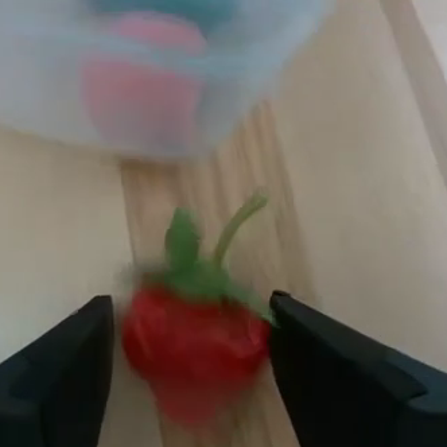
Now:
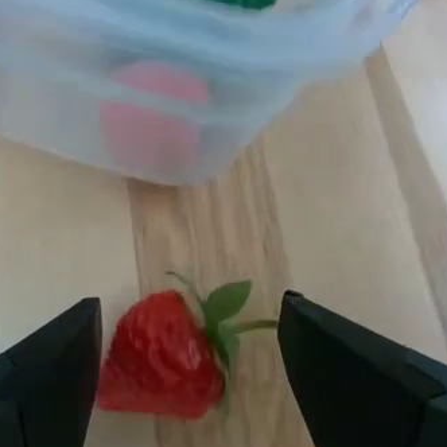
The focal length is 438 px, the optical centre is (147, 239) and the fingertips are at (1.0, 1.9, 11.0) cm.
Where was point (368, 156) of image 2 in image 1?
[393, 112]
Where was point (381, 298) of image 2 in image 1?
[417, 280]
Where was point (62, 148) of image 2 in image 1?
[39, 126]
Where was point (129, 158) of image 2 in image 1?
[115, 130]
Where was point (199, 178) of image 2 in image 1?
[200, 150]
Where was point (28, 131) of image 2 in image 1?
[1, 107]
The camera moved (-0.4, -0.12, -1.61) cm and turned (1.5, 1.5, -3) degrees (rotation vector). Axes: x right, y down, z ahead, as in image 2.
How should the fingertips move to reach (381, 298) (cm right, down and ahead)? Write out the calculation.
In image 1: (417, 280)
Lens distortion: small
With the camera's turn undone = (417, 280) rotated by (-1.5, -1.5, 3) degrees = (399, 304)
Parallax in x = 399 - 381 = 18 px
Pixels from centre = 399 - 147 = 252 px
Depth = (focal length × move right - pixels from centre × move ahead) / parallax = (438 × (-0.4) - 252 × (-1.61)) / 18 = (-175.2 - (-405.72)) / 18 = 230.52 / 18 = 12.8 cm
Right of the camera = (x - centre x) × depth / focal length = (381 - 147) × 12.8 / 438 = 6.8 cm
Down from the camera = (y - centre y) × depth / focal length = (298 - 239) × 12.8 / 438 = 1.7 cm
From the fingertips = (right, down, depth) - fingertips = (6.8, 1.7, 12.8) - (1.0, 1.9, 11.0) = (5.8, -0.2, 1.8) cm
Between the fingers? no
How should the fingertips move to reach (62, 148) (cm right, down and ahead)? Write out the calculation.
In image 1: (39, 126)
Lens distortion: small
With the camera's turn undone = (39, 126) rotated by (-1.5, -1.5, 3) degrees = (33, 132)
Parallax in x = 33 - 62 = -29 px
Pixels from centre = 33 - 147 = -114 px
Depth = (focal length × move right - pixels from centre × move ahead) / parallax = (438 × (-0.4) - (-114) × (-1.61)) / (-29) = (-175.2 - 183.54) / (-29) = -358.74 / (-29) = 12.4 cm
Right of the camera = (x - centre x) × depth / focal length = (62 - 147) × 12.4 / 438 = -2.4 cm
Down from the camera = (y - centre y) × depth / focal length = (148 - 239) × 12.4 / 438 = -2.6 cm
From the fingertips = (right, down, depth) - fingertips = (-2.4, -2.6, 12.4) - (1.0, 1.9, 11.0) = (-3.4, -4.5, 1.4) cm
Between the fingers? no
